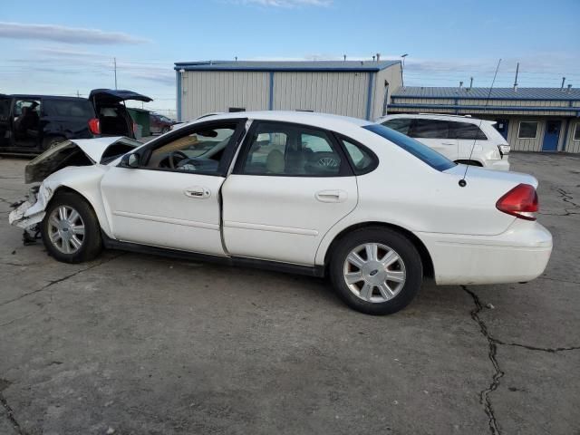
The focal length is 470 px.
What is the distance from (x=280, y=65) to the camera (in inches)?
917

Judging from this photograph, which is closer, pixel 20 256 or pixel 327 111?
pixel 20 256

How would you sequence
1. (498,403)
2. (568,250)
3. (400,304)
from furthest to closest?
(568,250), (400,304), (498,403)

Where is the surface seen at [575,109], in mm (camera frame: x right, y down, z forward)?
(18556, -7051, 30578)

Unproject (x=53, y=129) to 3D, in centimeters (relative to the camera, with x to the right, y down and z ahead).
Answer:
(-612, -228, 1213)

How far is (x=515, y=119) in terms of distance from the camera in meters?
33.0

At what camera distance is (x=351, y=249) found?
373cm

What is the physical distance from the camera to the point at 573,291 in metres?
4.52

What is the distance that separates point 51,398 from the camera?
2.60 m

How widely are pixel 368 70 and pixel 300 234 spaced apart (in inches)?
694

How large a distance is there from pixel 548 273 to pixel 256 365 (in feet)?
11.9

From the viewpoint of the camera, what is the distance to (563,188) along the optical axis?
12.9 metres

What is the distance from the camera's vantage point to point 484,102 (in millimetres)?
30156

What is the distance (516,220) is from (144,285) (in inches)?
124

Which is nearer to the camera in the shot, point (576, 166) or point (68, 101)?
point (68, 101)

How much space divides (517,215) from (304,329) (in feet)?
5.85

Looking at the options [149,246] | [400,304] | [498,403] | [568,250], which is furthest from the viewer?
[568,250]

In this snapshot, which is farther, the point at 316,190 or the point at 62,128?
the point at 62,128

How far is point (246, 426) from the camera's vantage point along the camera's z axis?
8.02 feet

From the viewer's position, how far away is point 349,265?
3.78 metres

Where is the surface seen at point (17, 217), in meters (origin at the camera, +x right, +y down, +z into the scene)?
(-2.87, 0.00, 4.94)

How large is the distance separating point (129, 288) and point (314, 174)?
6.37 feet

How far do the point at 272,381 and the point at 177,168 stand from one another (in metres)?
2.29
